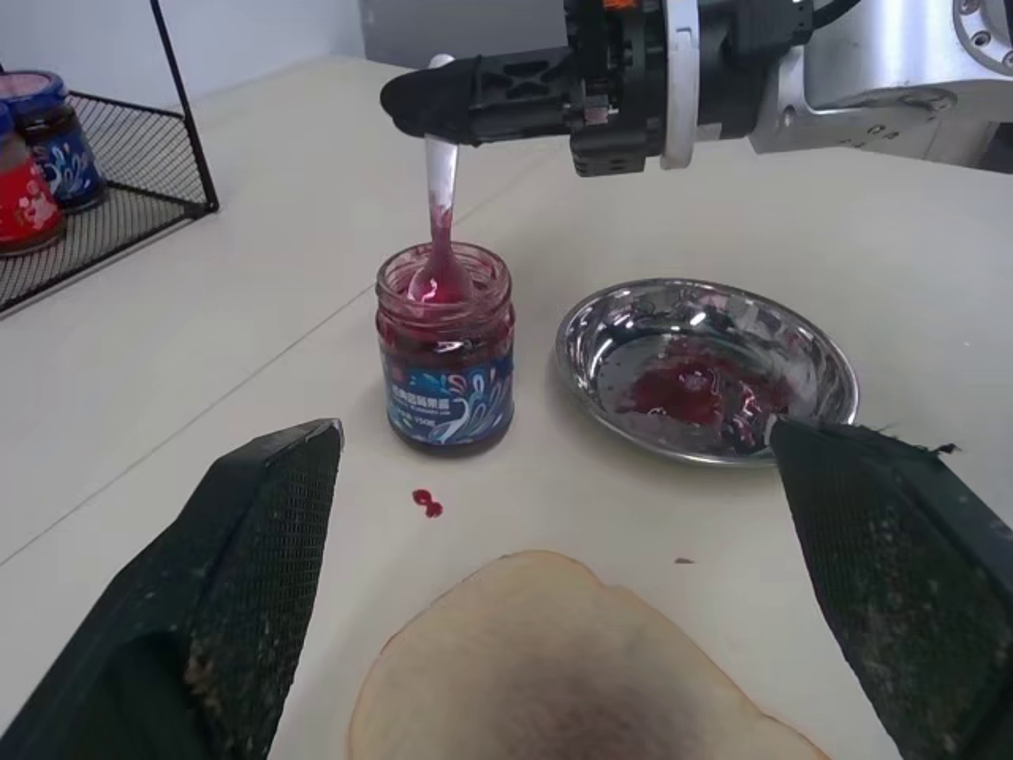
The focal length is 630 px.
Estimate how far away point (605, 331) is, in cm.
32.8
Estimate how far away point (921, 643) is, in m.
0.07
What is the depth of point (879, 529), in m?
0.07
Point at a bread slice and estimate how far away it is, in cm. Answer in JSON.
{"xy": [535, 661], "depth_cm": 19.4}
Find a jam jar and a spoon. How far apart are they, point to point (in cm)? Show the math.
Jam jar: at (445, 352), depth ≈ 23.5 cm
Spoon: at (440, 281), depth ≈ 24.2 cm
Difference across the image ≈ 2.8 cm
Depth difference = 24.2 - 23.5 = 0.7 cm
Total distance = √(difference across the image² + depth difference²) = √(2.8² + 0.7²) = 2.9 cm
